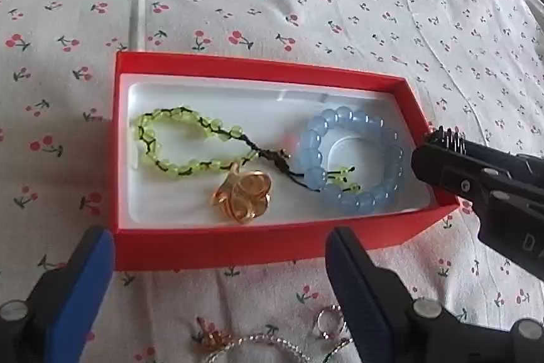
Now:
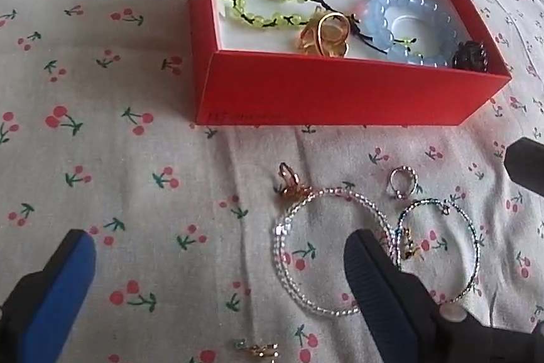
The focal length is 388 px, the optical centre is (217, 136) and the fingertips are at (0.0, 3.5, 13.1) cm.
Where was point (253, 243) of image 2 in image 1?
out of view
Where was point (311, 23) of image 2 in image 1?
[233, 168]
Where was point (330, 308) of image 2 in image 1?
out of view
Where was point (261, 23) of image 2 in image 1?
[176, 172]
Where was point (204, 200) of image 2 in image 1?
[119, 353]
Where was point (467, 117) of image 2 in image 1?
[412, 236]
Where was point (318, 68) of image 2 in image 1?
[230, 237]
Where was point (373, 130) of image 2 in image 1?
[303, 265]
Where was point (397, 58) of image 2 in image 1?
[327, 202]
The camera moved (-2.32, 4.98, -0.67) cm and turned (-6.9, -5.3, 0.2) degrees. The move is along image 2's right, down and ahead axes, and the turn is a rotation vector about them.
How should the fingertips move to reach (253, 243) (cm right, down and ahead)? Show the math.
Match in image 1: out of view, so can't triangulate
Depth by eye ≈ 16.7 cm
Right of the camera = (x - centre x) × depth / focal length = (253 - 217) × 16.7 / 388 = 1.5 cm
Down from the camera = (y - centre y) × depth / focal length = (243 - 136) × 16.7 / 388 = 4.6 cm
Offset = (right, down, depth) - fingertips = (1.5, 4.6, 16.7) - (0.0, 3.5, 13.1) = (1.5, 1.1, 3.6) cm
If I closed now, would that point be between the fingertips? no
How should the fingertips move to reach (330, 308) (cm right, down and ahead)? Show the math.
Match in image 1: out of view, so can't triangulate
Depth by eye ≈ 15.7 cm
Right of the camera ≈ 5.1 cm
Down from the camera ≈ 7.8 cm
Offset = (right, down, depth) - fingertips = (5.1, 7.8, 15.7) - (0.0, 3.5, 13.1) = (5.1, 4.3, 2.6) cm
If I closed now, would that point be between the fingertips? no
